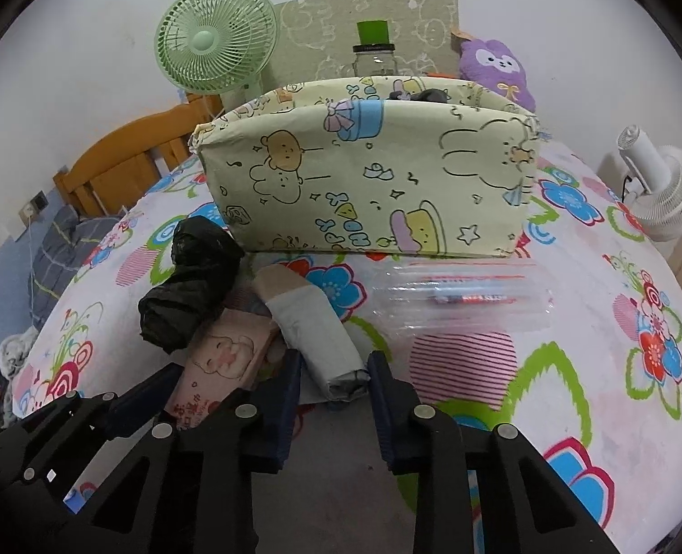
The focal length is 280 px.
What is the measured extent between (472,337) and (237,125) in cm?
16.4

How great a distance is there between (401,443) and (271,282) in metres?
0.11

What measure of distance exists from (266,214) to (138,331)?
129 millimetres

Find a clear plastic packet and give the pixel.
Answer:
(462, 297)

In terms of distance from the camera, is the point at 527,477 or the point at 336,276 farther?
the point at 336,276

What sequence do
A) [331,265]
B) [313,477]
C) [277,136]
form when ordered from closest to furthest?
[313,477]
[277,136]
[331,265]

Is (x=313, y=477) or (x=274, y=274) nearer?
(x=313, y=477)

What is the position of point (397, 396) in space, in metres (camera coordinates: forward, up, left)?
(0.086, -0.040, -0.019)

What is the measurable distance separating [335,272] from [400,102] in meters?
0.11

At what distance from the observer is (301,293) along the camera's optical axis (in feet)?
0.46

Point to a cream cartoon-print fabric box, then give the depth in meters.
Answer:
(372,177), 0.137 meters

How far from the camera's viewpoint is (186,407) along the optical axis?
11.1 cm

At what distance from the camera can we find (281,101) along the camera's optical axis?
0.22 metres

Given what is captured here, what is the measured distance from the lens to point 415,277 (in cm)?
16.0

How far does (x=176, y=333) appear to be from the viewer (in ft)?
0.41

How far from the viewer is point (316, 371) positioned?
10.8 centimetres

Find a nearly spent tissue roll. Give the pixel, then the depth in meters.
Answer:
[312,336], 0.119 meters

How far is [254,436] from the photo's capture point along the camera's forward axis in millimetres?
68

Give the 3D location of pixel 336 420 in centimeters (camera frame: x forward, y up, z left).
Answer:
(11.2, -6.4, 0.2)

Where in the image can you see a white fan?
[656,187]

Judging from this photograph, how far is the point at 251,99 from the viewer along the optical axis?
432 millimetres
